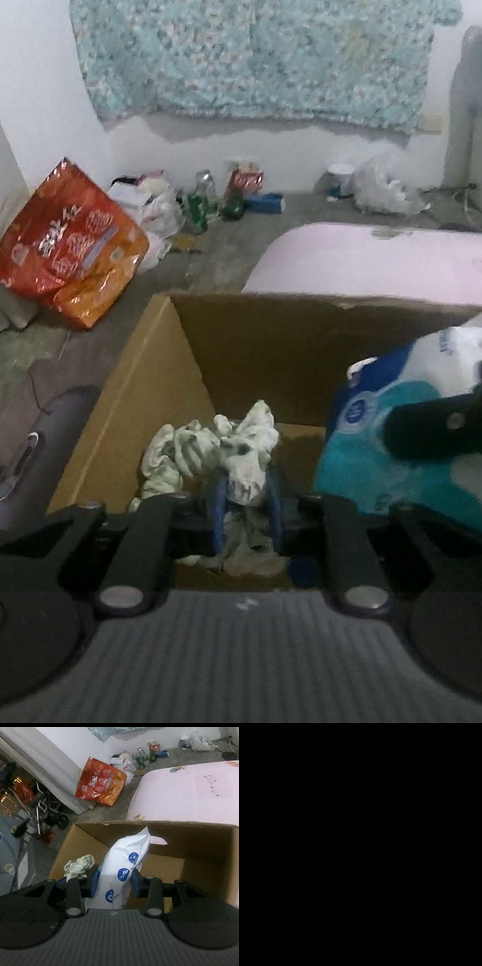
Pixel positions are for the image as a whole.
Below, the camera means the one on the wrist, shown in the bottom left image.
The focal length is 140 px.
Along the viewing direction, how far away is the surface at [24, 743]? The depth is 73.8 centimetres.
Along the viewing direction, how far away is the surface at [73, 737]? The depth is 96.9 centimetres.
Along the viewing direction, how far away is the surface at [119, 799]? The depth is 123.5 centimetres.
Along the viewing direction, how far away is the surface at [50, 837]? The depth is 181.4 centimetres.
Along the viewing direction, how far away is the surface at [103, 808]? The depth is 133.0 centimetres.
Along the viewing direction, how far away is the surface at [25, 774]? The depth is 157.6 centimetres.
